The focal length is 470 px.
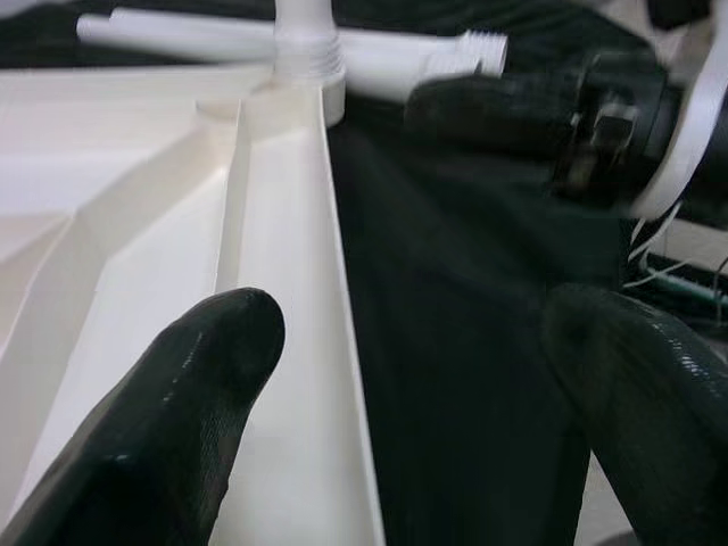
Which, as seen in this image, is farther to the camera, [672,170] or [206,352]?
[672,170]

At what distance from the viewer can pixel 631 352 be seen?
7.3cm

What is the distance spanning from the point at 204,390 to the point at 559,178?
16.8 cm

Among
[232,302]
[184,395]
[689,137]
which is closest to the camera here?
[184,395]

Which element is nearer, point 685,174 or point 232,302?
point 232,302

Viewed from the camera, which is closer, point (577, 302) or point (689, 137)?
point (577, 302)

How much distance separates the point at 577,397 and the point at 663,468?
0.02m

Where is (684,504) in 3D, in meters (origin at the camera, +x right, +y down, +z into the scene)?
(0.043, 0.032, 0.063)

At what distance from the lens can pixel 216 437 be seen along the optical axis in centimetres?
7.0

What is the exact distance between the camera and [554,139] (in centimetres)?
18.2

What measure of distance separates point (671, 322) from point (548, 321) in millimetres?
27

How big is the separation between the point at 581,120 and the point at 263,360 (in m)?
0.15

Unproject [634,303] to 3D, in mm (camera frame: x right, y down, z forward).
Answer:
(47, 6, 82)

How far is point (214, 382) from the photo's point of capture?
71 millimetres

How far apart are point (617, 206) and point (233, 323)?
0.16m

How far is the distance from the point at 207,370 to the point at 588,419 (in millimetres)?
67

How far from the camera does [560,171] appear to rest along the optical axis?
0.19 m

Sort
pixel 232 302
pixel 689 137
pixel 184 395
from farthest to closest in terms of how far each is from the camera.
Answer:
pixel 689 137, pixel 232 302, pixel 184 395

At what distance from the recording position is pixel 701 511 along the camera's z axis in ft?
0.20

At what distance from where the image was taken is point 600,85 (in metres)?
0.17

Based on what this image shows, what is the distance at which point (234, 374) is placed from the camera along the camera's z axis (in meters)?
0.08

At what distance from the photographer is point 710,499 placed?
0.06 meters

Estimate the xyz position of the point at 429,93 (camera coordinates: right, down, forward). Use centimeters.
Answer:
(2.6, -7.7, 20.1)
